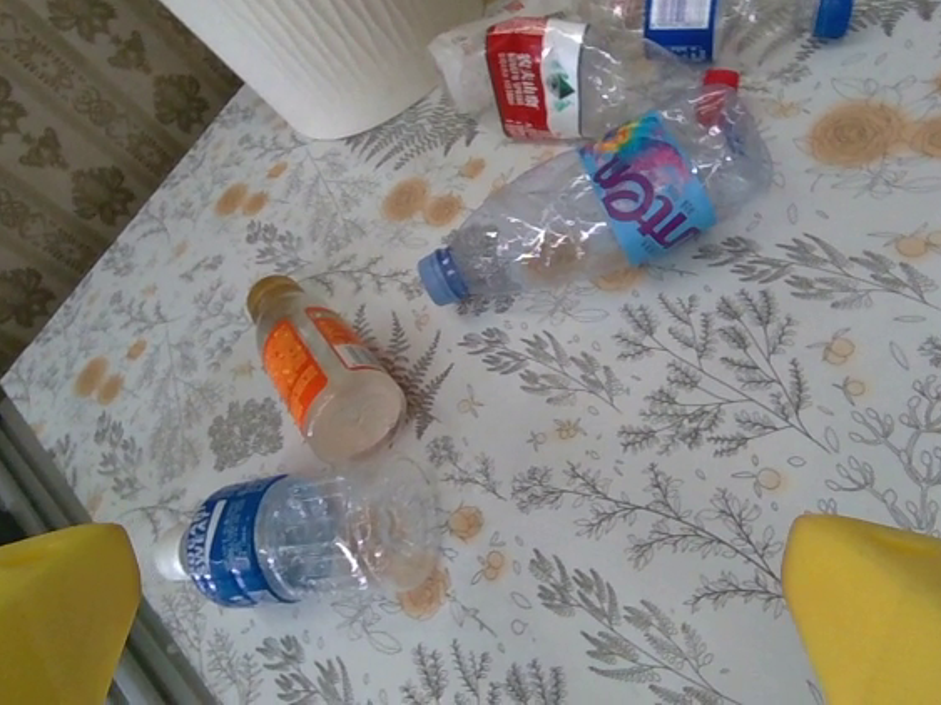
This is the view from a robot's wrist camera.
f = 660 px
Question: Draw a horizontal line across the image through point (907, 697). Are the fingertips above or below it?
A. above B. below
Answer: A.

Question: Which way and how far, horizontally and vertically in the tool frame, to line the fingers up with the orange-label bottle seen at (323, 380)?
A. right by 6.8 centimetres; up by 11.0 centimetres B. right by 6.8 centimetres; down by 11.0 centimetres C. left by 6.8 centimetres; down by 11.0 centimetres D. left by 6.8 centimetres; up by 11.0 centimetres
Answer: C.

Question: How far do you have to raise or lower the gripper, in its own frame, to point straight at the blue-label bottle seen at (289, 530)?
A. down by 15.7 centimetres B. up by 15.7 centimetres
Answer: A.

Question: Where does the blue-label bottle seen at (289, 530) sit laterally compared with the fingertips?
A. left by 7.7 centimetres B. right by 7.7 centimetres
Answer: A.

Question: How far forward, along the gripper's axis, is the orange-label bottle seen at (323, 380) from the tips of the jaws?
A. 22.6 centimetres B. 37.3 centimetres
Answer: A.

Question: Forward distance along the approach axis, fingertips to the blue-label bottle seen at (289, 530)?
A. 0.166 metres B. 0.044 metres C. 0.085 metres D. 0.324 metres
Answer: A.

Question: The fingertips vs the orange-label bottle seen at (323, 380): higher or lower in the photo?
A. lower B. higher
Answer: A.

